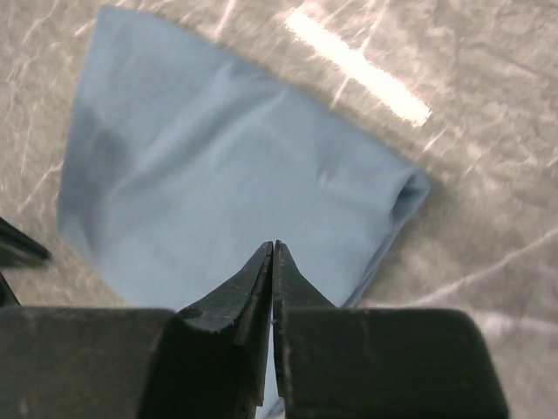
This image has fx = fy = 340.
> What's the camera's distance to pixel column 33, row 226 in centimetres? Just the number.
42.8
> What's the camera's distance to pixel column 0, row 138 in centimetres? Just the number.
44.0
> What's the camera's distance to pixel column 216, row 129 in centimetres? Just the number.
26.5
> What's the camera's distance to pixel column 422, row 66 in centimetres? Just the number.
19.1
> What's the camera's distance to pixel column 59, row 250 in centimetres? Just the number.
40.4
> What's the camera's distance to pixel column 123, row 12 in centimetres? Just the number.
30.1
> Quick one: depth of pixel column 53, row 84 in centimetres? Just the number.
36.8
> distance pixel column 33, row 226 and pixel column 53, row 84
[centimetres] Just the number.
18.1
